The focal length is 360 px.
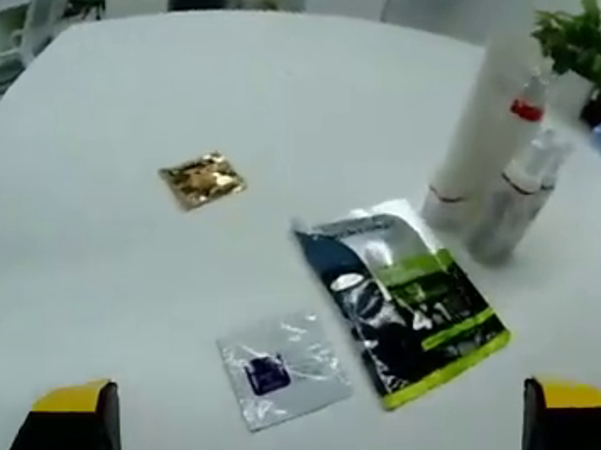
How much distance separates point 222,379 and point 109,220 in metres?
0.16

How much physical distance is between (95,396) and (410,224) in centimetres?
27.5

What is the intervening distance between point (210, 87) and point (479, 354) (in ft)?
1.48

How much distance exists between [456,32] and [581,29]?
7.047 ft

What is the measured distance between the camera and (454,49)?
3.173 feet

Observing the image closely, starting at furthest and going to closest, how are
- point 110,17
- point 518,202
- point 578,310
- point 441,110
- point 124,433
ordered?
point 110,17
point 441,110
point 578,310
point 518,202
point 124,433

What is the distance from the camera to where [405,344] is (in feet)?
0.71

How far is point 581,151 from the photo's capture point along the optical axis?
570 millimetres

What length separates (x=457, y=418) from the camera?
183mm

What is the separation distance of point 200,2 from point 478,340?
330.1cm

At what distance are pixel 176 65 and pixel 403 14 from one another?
10.448 ft

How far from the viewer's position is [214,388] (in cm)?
18.3

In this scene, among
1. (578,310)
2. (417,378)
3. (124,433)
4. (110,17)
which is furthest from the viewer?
(110,17)

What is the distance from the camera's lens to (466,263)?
0.28 meters

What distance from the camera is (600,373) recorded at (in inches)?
8.17

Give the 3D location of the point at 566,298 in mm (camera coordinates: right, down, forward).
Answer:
(252, 69, 267)

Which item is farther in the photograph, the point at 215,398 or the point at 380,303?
the point at 380,303

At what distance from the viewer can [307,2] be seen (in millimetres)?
2305

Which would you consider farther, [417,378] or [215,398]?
[417,378]

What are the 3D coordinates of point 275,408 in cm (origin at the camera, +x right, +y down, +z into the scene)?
(-1.5, 10.2, 18.0)

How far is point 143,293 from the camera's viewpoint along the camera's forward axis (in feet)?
0.72

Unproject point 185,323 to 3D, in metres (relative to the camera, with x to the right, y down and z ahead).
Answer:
(-0.072, 0.061, 0.210)
